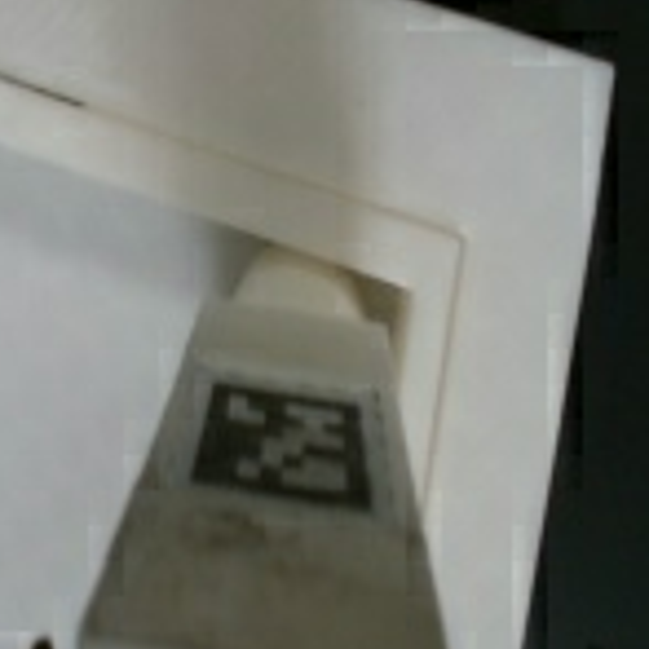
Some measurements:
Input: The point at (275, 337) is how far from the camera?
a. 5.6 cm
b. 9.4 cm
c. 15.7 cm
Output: b. 9.4 cm
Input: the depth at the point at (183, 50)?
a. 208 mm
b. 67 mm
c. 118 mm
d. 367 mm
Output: c. 118 mm
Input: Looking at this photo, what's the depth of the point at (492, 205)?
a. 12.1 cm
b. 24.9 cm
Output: a. 12.1 cm
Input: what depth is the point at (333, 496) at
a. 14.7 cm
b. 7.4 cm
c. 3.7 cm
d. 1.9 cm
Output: b. 7.4 cm
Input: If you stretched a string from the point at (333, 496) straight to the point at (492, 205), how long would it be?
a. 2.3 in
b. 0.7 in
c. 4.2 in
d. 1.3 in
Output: a. 2.3 in
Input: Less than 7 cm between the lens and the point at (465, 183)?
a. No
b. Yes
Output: a. No
